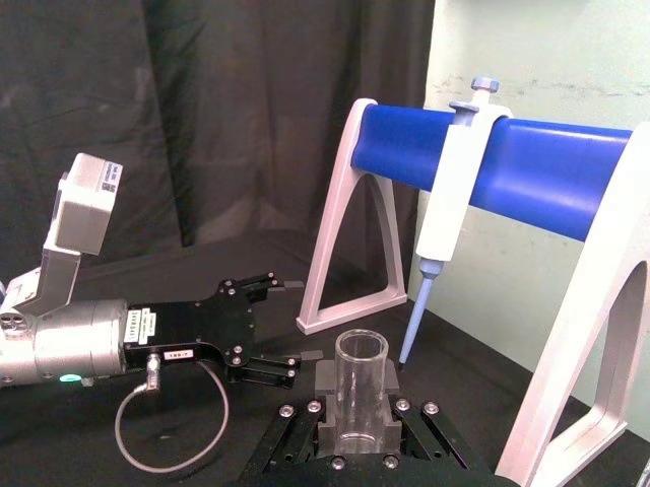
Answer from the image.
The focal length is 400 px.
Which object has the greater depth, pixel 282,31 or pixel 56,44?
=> Pixel 282,31.
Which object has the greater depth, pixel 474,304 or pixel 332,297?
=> Pixel 474,304.
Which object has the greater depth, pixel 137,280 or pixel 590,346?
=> Pixel 137,280.
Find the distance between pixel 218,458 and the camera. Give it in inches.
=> 13.2 in.
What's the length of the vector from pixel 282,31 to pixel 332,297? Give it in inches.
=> 18.0 in.
